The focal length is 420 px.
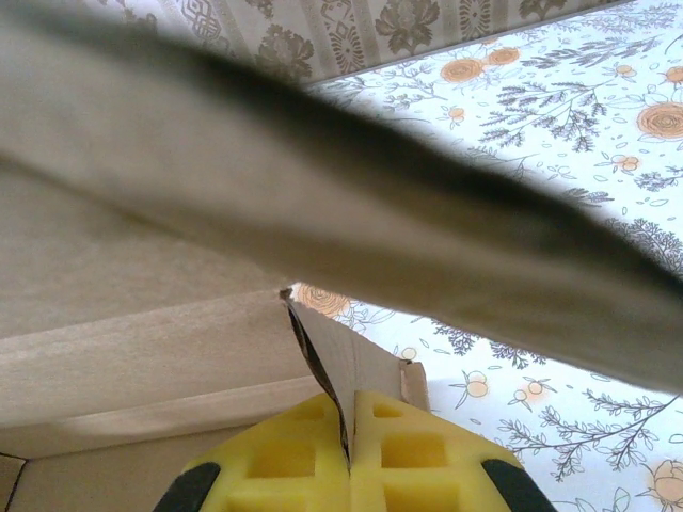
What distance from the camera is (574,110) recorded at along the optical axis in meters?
0.335

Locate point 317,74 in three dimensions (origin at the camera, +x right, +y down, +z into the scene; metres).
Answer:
(-0.032, -0.215, 0.492)

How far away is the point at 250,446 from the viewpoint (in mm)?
68

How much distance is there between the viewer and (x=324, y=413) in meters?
0.081

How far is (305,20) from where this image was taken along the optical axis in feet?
1.458

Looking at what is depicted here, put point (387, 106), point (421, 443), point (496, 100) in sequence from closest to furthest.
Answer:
point (421, 443) < point (496, 100) < point (387, 106)

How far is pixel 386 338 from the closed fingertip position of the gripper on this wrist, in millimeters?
175

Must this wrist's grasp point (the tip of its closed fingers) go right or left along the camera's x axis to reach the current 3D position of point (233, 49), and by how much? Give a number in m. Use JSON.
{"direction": "left", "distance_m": 0.127}

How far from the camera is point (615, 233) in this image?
0.863 feet

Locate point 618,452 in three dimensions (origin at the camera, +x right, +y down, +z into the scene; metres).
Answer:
(0.132, 0.095, 0.198)

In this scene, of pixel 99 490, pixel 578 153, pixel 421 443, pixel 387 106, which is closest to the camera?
pixel 421 443

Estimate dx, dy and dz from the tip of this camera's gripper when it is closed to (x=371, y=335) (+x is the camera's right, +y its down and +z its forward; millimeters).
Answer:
(16, 16, 175)

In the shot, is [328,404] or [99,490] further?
[99,490]

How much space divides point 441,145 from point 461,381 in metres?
0.204

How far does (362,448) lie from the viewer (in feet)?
0.220

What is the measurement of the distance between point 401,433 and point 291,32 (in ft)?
1.563

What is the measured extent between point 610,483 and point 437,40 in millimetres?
442

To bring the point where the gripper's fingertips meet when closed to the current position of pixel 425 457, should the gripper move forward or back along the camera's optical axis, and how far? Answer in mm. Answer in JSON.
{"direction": "back", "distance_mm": 21}

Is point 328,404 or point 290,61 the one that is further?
point 290,61

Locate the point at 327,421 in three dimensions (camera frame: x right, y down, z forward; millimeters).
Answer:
(-3, 31, 77)

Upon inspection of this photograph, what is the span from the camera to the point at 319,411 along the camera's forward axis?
8.2 cm

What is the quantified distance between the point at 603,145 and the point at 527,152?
0.172ft

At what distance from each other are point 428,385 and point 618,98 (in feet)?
0.912

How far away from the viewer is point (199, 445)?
25.3cm

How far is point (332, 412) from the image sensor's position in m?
0.081

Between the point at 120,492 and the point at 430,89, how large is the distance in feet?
1.333

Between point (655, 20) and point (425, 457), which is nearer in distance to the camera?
point (425, 457)
